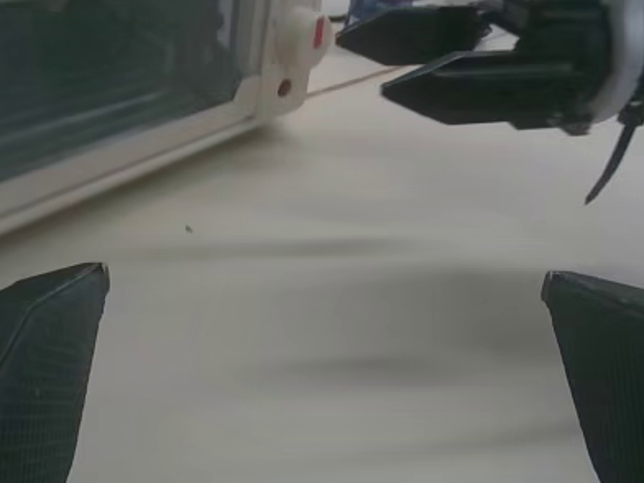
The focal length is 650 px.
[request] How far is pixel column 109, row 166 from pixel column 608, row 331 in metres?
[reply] 0.283
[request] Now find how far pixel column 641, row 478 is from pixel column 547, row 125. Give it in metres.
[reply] 0.234
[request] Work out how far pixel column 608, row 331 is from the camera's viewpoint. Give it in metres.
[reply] 0.086
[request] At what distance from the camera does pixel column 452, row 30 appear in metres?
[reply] 0.322
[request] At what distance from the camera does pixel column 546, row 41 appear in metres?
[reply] 0.273
